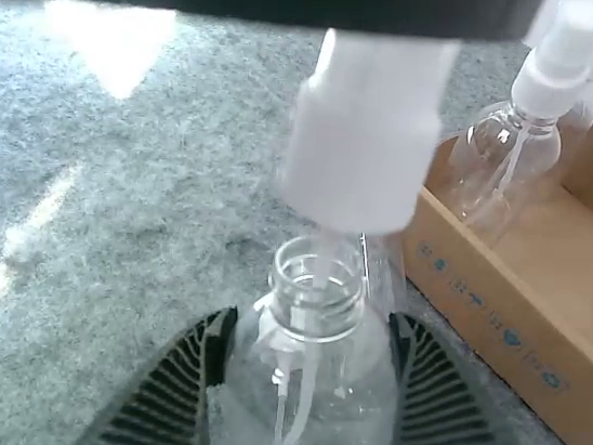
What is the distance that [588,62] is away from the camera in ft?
0.592

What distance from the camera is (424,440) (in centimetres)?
8.3

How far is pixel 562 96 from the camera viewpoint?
19.1 cm

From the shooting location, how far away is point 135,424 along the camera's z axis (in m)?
0.088

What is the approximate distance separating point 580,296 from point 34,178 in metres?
0.320

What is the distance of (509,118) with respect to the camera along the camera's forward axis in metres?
0.207

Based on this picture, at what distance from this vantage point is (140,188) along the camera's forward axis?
275 millimetres

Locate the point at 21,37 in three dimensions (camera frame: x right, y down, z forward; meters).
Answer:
(-0.180, -0.121, 0.330)

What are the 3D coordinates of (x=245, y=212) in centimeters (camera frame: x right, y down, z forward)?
(-2.9, -0.5, 27.7)

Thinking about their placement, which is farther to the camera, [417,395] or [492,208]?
[492,208]

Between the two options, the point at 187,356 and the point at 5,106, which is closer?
the point at 187,356

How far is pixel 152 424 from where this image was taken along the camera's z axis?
0.288 feet

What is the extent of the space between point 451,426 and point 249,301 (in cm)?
16.9

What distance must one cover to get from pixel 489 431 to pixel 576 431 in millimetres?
174

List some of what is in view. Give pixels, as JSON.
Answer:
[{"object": "clear bottle", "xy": [316, 288]}]

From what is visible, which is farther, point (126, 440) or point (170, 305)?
point (170, 305)

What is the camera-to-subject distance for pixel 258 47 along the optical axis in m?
0.377
